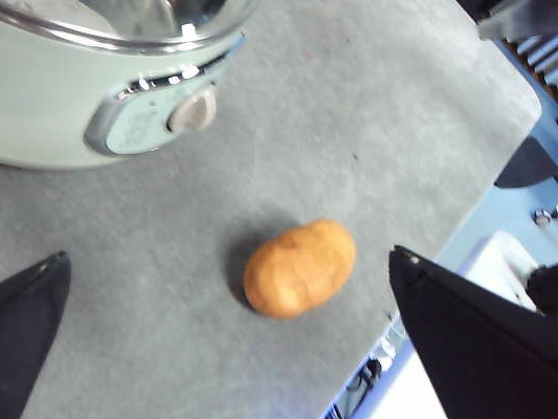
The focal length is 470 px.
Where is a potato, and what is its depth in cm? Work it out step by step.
Position in the image: (300, 267)
Endpoints: (283, 234), (318, 305)
Span in the image = sqrt((318 - 283)**2 + (305 - 234)**2) = 79 px
Real span ~ 5.6 cm
Distance = focal length * real span / span in the image = 470 * 5.6 / 79 = 33.3 cm
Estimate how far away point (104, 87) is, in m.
0.241
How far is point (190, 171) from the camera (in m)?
0.383
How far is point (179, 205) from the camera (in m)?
0.361
